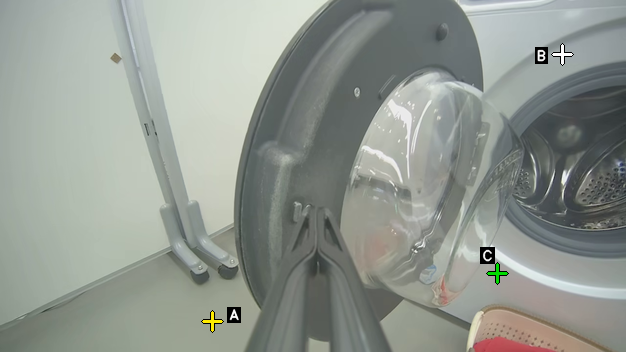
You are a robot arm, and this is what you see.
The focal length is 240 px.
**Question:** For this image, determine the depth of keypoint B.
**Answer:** About 0.333 m.

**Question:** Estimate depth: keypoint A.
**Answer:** About 0.582 m.

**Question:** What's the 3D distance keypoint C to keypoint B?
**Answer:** About 0.415 m.

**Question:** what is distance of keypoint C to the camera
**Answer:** About 0.481 m.

